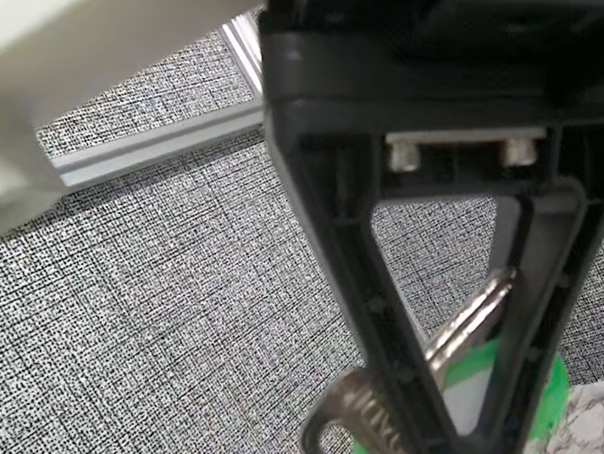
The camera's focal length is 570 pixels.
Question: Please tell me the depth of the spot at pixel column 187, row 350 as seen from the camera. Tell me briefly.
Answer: Its depth is about 0.66 meters.

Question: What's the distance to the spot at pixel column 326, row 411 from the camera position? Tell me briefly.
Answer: About 0.11 meters from the camera.

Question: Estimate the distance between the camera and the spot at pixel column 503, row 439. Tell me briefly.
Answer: Looks like 0.11 meters.

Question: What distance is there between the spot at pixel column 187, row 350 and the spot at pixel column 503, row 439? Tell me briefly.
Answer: approx 0.58 meters

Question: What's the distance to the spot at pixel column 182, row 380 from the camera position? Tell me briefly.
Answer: Approximately 0.65 meters.

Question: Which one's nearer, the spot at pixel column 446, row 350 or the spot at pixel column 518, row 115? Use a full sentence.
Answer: The nearer one is the spot at pixel column 518, row 115.

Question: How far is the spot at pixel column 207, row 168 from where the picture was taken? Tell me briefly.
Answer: Its depth is about 0.75 meters.

